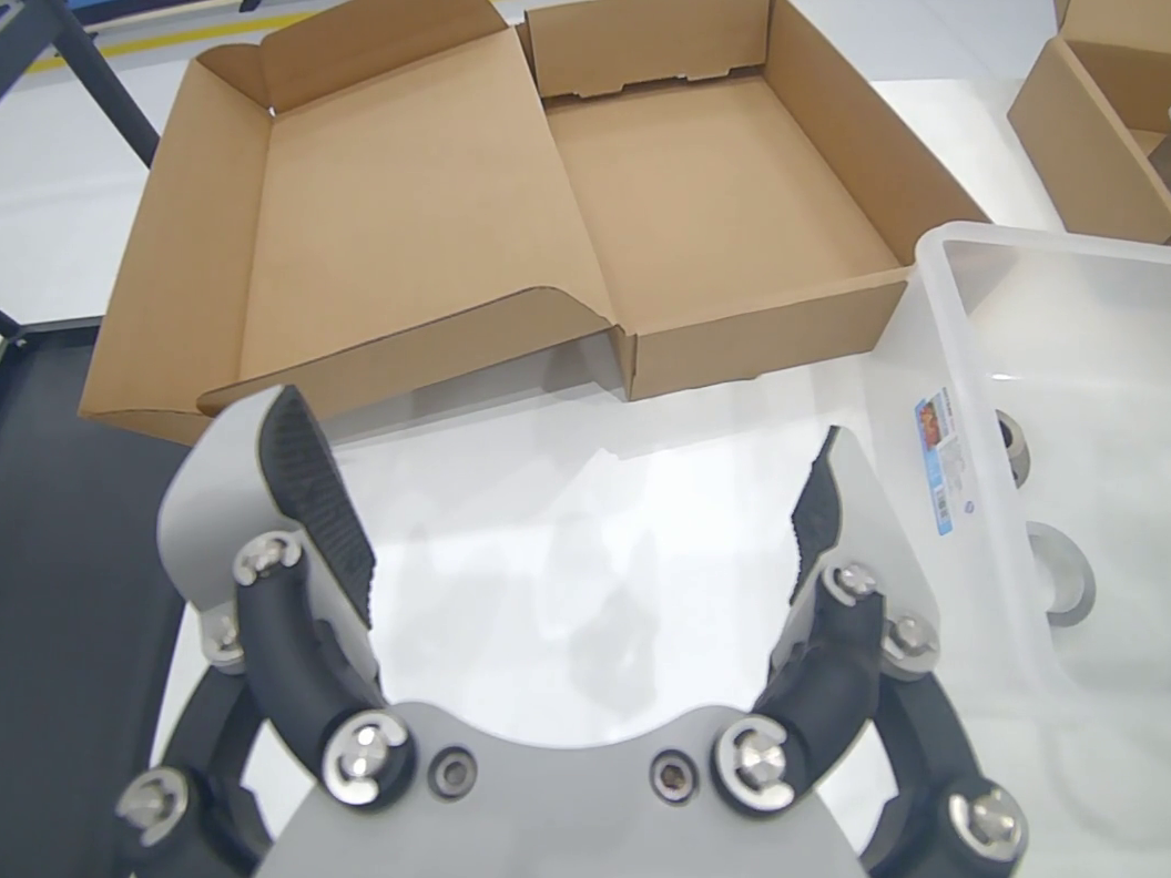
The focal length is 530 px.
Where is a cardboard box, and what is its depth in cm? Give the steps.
Location: (366, 214)
Opposite edges: (135, 220), (921, 144)
Span in the image = sqrt((921 - 135)^2 + (220 - 144)^2) = 790 px
Real span: about 43.9 cm
Distance = focal length * real span / span in the image = 530 * 43.9 / 790 = 29.5 cm
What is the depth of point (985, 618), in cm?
17.9
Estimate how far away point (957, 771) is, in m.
0.067
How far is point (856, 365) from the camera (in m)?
0.294
